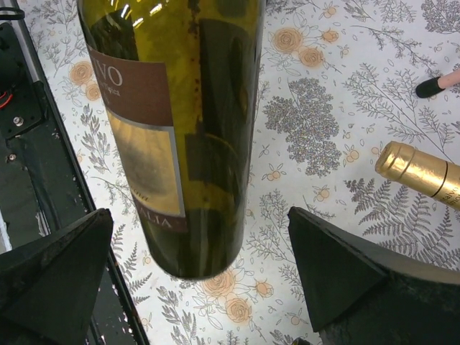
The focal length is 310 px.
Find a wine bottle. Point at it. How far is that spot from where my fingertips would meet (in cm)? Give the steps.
Where the fingertips would meet: at (199, 214), depth ≈ 14.9 cm
Wine bottle: at (457, 186), depth ≈ 21.4 cm
Forward = object depth − fingertip depth = 21.4 − 14.9 = 6.5 cm
Right of the fingertips ≈ 17.9 cm
Down from the fingertips ≈ -1.1 cm
Straight-line distance = √(forward² + right² + down²) = √(6.5² + 17.9² + (-1.1)²) = 19.1 cm
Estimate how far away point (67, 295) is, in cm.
10.1
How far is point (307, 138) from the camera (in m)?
0.389
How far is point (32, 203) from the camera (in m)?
0.435
